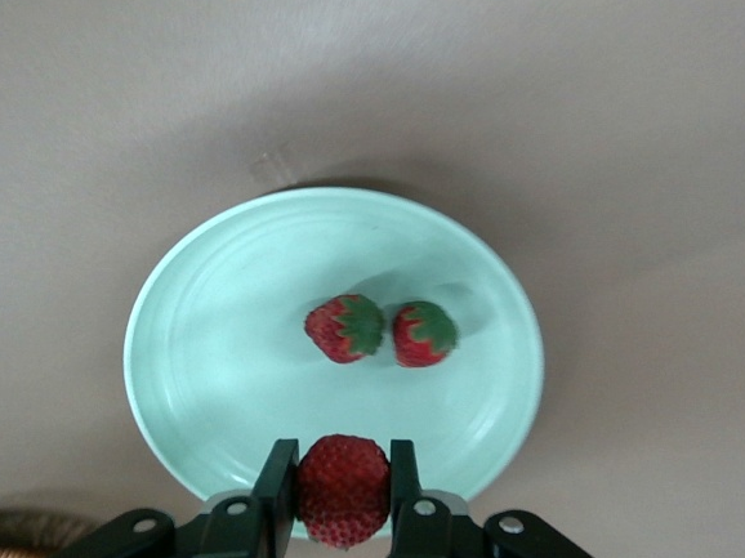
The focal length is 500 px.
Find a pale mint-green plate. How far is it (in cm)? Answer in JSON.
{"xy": [224, 374], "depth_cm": 25.8}
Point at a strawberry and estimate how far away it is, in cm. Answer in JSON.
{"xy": [342, 477], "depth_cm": 14.5}
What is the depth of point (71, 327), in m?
0.253
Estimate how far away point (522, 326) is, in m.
0.234
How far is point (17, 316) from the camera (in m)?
0.250
